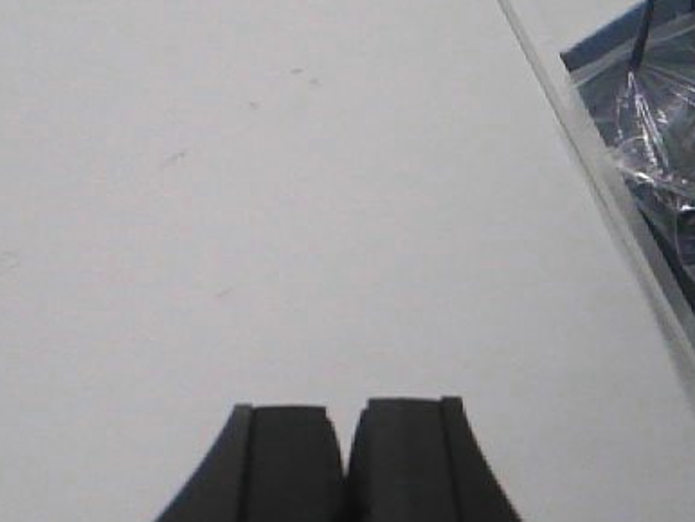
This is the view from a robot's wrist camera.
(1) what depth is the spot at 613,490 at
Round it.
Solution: ~0.93 metres
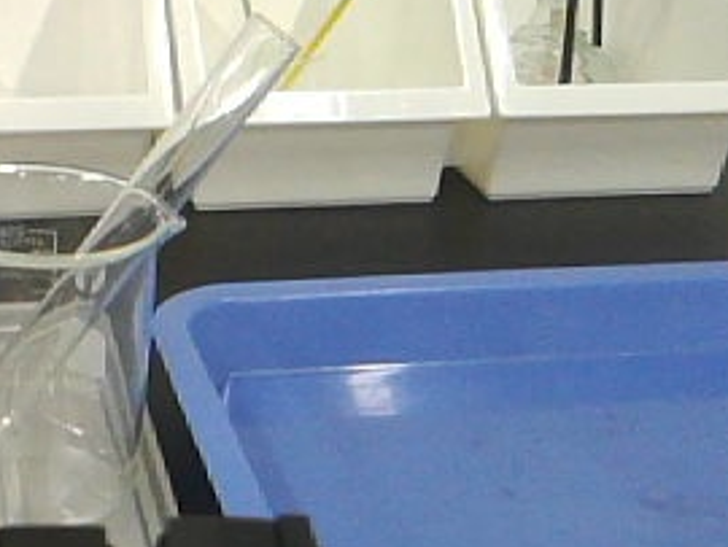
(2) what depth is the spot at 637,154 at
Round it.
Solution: ~0.74 metres
